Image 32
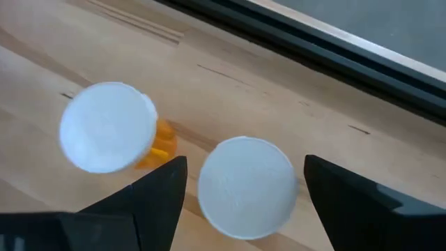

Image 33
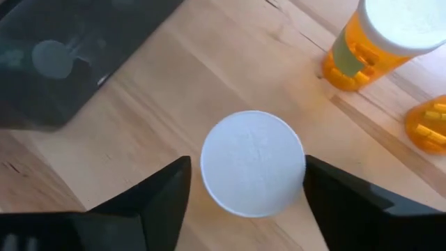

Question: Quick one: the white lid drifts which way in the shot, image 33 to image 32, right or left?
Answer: left

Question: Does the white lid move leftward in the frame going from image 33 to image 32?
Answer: yes

